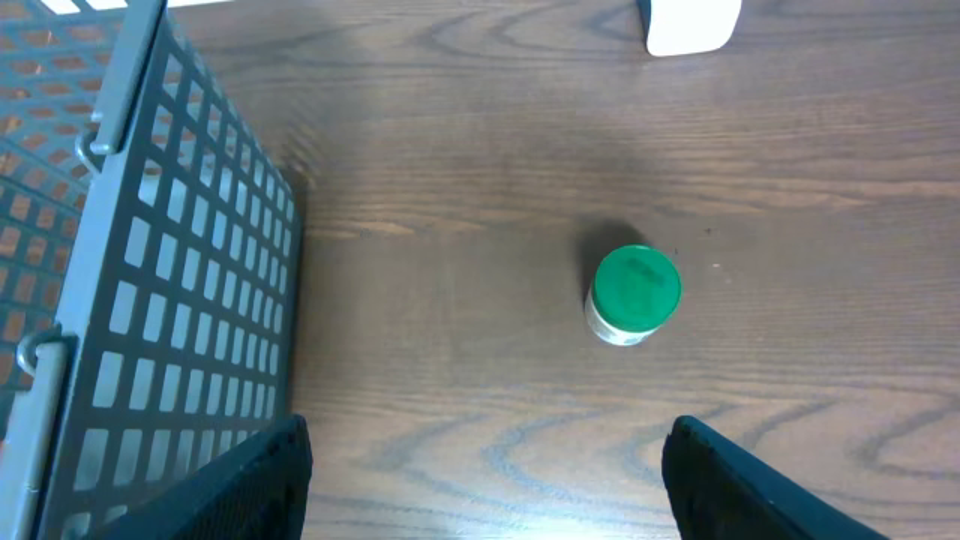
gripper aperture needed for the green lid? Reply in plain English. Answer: About 0.063 meters.
